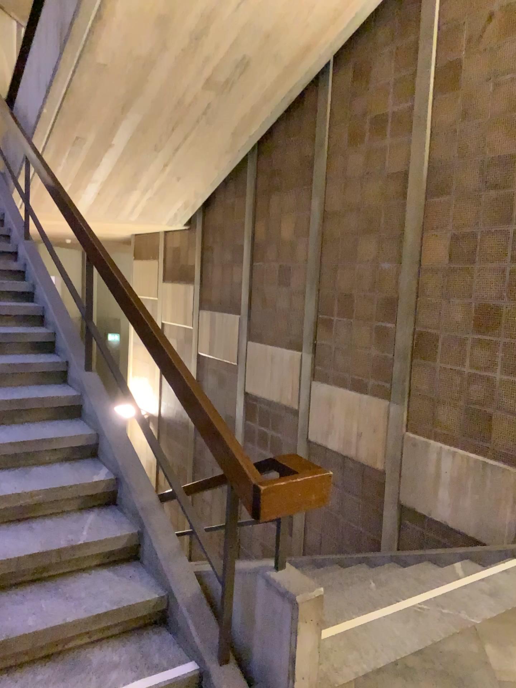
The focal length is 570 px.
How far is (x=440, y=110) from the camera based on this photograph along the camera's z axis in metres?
4.28

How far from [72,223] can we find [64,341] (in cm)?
82

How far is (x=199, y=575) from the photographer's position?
227cm

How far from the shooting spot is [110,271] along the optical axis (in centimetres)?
315

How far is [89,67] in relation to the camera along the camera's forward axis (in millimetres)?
4801

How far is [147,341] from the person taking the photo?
2723mm

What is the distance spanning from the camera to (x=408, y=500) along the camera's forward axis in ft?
15.0

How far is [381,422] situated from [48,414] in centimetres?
282

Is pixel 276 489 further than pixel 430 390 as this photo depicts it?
No

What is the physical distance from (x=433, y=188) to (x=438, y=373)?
55.7 inches

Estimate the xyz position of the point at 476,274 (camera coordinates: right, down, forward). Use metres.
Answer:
(1.55, -0.44, 4.06)

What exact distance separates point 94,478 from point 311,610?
1314 mm

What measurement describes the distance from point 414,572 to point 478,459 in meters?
0.93

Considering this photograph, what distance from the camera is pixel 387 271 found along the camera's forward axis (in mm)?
4793

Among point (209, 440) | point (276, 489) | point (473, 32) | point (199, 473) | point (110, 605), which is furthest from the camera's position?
point (473, 32)

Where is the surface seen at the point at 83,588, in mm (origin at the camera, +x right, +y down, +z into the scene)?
(-742, 1077, 2441)

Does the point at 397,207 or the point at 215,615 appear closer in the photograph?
the point at 215,615

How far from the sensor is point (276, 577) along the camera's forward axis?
228 centimetres

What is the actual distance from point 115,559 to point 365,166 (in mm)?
3781

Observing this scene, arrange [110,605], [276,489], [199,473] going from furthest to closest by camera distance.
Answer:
[199,473]
[110,605]
[276,489]

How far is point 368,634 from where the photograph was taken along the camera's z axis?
2697mm

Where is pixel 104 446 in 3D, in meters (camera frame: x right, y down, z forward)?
(-0.84, 0.61, 3.17)

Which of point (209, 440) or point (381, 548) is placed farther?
point (381, 548)
